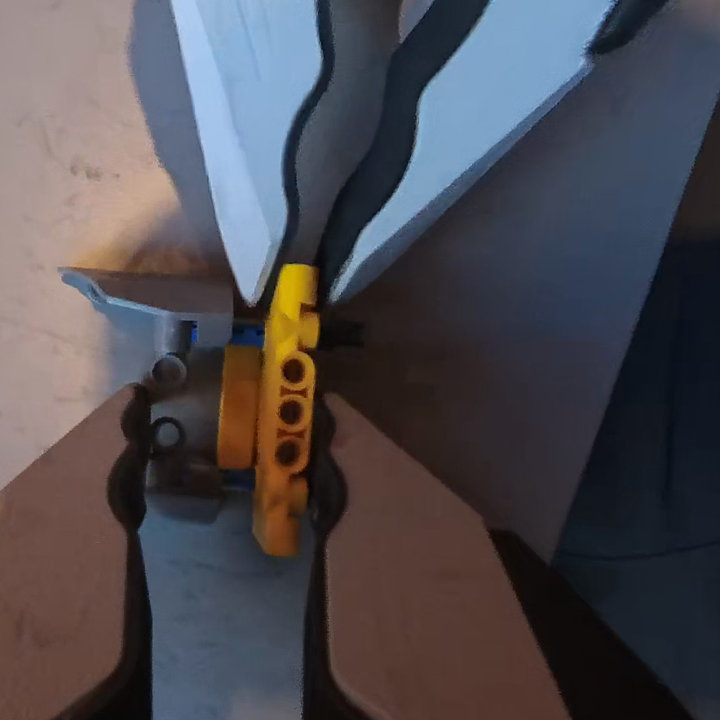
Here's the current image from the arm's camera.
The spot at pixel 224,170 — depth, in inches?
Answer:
4.6 in
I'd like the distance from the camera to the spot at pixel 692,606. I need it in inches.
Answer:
12.2 in
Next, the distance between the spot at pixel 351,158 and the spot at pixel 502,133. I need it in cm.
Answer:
5.4 cm
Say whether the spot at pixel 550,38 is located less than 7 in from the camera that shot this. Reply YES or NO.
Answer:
YES
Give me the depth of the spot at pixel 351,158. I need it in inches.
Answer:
6.4 in
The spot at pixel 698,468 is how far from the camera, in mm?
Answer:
308 mm
